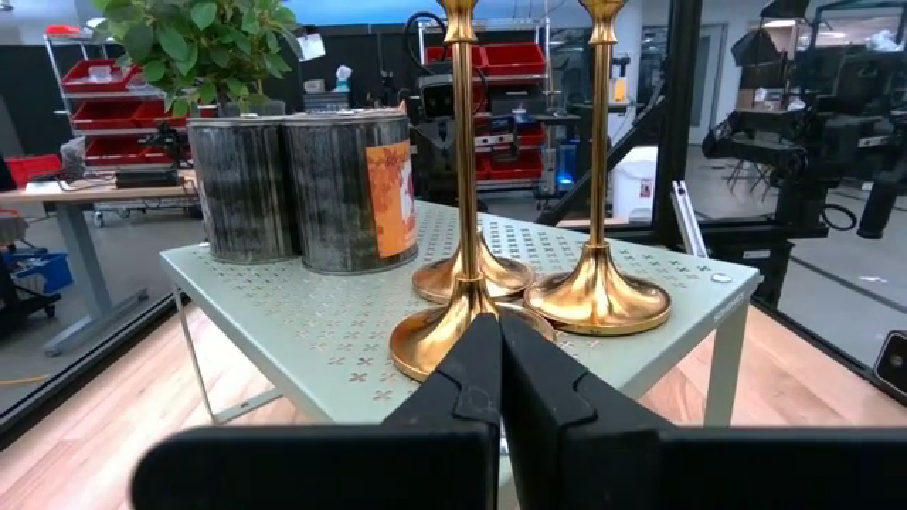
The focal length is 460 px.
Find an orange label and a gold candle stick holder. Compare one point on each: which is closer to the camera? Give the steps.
Orange label: pixel (389, 156), depth ~ 26.4 cm
Gold candle stick holder: pixel (597, 302), depth ~ 19.8 cm
Comparison: 19.8 < 26.4
Closer: gold candle stick holder
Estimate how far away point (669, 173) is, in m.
0.746
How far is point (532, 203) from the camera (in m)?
4.726
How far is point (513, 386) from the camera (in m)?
0.083
